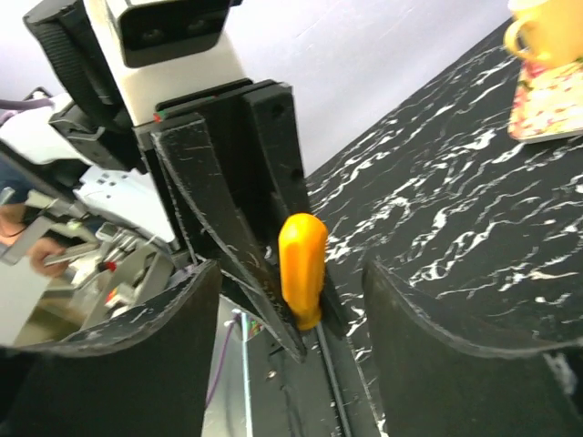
| viewer distance to the spot at (360, 385) | 39.6cm. |
| direct distance the spot at (339, 411)–the spot at (422, 363) | 35.5cm. |
| sensor-to-spot at (497, 205) distance | 42.2cm. |
| distance between the spot at (61, 46) and the spot at (360, 385) | 39.7cm. |
| depth at the spot at (422, 363) | 8.3cm. |
